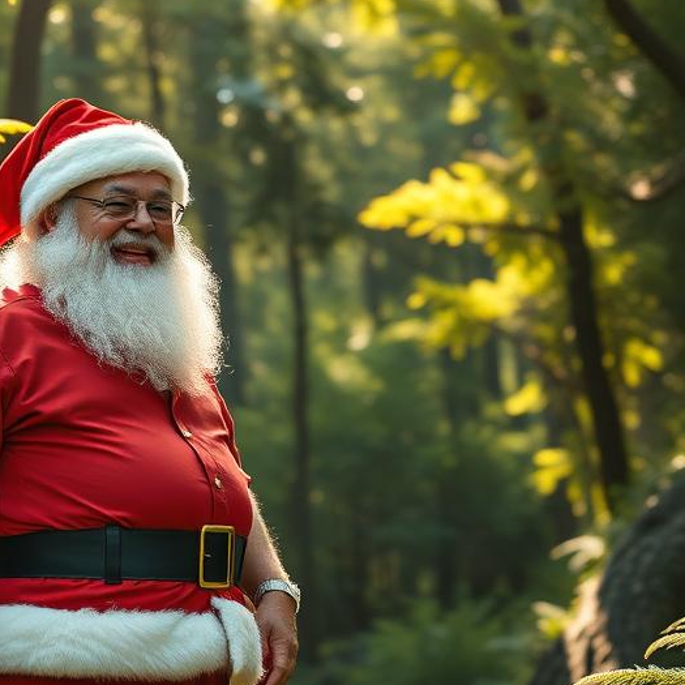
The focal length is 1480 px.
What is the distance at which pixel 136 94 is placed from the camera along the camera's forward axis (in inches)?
1278

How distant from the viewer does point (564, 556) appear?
13.0 metres

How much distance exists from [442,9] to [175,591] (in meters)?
7.91

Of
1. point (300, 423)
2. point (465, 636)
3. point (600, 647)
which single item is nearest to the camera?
point (600, 647)

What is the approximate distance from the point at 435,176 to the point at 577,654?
6383 mm

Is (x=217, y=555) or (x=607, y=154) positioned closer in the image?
(x=217, y=555)

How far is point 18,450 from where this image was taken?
313cm

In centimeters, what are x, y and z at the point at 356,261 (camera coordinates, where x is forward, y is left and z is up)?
(4605, -44, 249)

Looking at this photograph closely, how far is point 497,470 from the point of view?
98.8ft

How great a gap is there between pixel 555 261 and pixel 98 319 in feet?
28.5

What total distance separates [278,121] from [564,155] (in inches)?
636

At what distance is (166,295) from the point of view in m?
3.45

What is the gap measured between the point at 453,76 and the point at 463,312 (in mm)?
1973

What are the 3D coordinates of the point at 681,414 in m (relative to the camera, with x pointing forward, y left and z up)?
(11.80, -2.70, -0.57)

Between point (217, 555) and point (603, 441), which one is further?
point (603, 441)

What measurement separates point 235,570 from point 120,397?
0.46 meters

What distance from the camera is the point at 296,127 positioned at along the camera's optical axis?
26565mm

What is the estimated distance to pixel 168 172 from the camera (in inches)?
146

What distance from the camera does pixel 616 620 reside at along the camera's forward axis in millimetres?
5535

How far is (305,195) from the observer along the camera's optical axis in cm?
2670

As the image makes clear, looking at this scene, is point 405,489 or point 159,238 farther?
point 405,489

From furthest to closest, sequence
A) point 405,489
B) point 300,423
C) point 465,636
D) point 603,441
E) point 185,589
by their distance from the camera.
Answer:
1. point 405,489
2. point 300,423
3. point 465,636
4. point 603,441
5. point 185,589

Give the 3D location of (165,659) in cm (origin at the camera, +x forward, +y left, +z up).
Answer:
(300, 36, -65)
